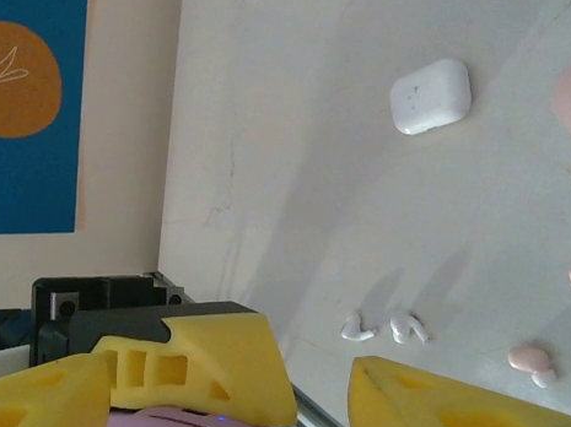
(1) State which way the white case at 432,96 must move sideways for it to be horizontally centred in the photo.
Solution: left
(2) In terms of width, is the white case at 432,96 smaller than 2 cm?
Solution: no
